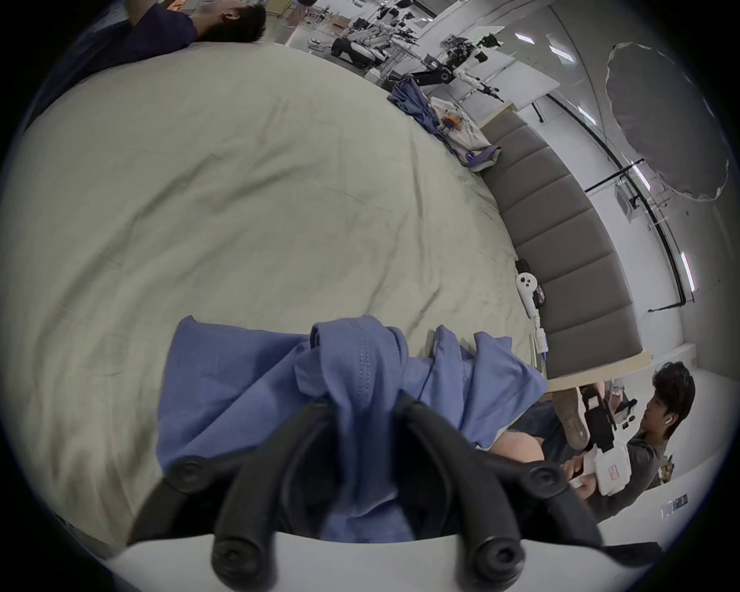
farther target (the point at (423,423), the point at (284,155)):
The point at (284,155)
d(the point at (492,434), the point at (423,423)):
196 mm
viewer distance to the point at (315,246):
196 mm
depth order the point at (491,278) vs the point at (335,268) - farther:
The point at (491,278)
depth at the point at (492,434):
187 mm
